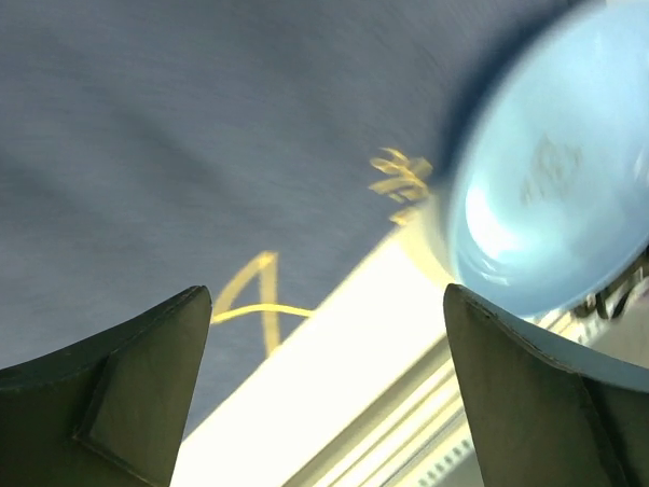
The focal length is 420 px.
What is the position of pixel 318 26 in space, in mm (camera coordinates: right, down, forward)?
(-2, -89, 172)

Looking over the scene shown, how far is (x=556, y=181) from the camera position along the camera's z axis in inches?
10.80

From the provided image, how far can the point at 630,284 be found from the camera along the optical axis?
1.192 ft

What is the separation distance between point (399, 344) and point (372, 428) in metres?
0.083

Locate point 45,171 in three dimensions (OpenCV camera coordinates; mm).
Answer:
(-106, -27, 159)

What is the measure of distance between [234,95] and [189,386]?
0.114 meters

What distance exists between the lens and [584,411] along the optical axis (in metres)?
0.067

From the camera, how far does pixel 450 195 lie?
0.241 metres

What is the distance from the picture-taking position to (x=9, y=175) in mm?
154

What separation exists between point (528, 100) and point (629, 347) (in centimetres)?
33.9

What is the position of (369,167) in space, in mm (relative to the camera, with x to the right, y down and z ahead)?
(23, -38, 213)

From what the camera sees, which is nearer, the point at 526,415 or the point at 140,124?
the point at 526,415

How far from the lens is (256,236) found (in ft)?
0.679

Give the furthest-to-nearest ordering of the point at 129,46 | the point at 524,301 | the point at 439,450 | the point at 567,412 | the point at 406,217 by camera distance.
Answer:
the point at 439,450, the point at 524,301, the point at 406,217, the point at 129,46, the point at 567,412

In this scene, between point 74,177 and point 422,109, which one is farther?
point 422,109

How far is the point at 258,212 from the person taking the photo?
0.202m

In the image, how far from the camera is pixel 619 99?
0.265m

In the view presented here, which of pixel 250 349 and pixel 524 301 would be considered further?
pixel 524 301

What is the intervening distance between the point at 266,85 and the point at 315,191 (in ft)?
0.182

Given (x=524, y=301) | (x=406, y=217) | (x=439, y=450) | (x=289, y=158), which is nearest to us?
(x=289, y=158)

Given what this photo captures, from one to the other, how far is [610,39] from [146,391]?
0.290 m

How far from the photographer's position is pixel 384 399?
0.315 m

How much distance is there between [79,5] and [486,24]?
6.86 inches
